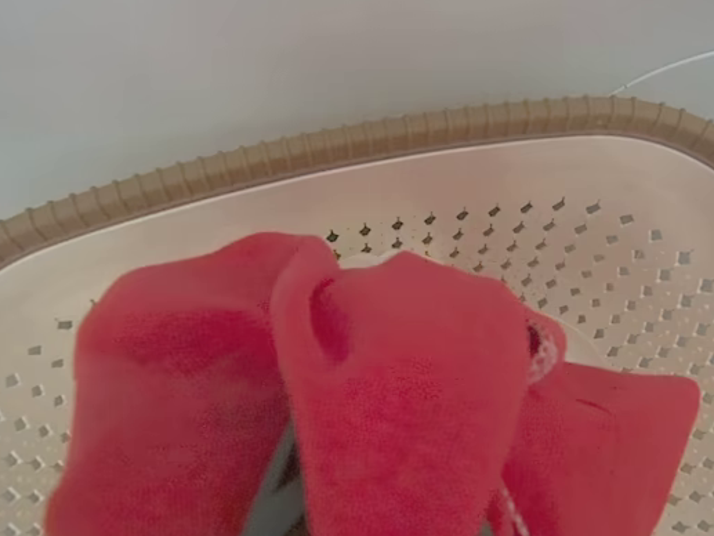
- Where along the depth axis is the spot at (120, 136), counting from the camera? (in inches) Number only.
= 9.1
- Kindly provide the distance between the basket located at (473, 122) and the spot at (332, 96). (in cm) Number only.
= 4.8
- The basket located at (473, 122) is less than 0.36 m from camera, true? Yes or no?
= Yes
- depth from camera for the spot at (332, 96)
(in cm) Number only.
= 23.1
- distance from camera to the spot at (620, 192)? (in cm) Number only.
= 22.1
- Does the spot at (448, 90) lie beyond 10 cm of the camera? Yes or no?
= Yes
